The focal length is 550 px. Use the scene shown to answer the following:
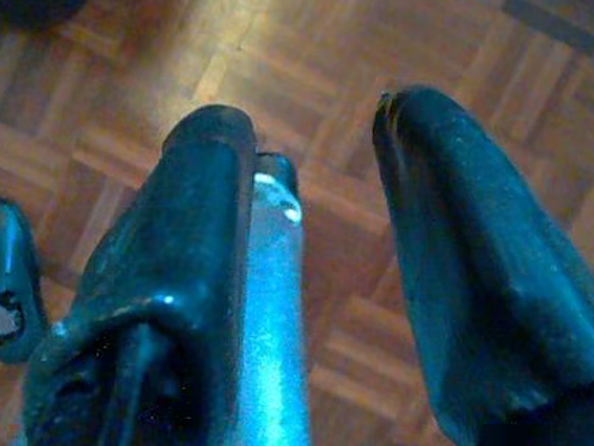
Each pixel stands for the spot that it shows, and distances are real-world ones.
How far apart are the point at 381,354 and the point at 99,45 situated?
1.622ft

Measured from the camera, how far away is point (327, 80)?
61.9cm

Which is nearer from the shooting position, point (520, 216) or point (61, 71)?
point (520, 216)

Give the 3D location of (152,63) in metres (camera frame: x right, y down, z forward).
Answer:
(-0.166, -0.184, 0.617)

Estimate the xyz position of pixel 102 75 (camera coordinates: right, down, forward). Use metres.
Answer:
(-0.224, -0.171, 0.620)

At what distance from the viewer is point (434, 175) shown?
2.68 inches

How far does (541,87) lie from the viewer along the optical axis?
0.622m

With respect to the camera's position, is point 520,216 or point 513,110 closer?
point 520,216

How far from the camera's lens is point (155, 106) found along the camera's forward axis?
62.5 cm

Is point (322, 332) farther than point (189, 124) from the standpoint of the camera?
Yes

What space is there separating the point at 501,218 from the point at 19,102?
679mm

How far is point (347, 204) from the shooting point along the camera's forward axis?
0.644 m

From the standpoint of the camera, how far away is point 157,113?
2.056 feet

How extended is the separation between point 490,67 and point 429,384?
0.614 metres

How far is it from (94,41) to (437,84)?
0.399 meters

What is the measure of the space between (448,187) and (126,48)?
0.622 m

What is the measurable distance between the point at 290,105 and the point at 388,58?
0.410 ft

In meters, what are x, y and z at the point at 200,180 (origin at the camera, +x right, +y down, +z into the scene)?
(-0.012, -0.005, 0.065)

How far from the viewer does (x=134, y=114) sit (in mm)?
627

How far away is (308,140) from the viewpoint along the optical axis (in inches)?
24.85

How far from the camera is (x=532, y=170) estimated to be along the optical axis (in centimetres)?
63.8
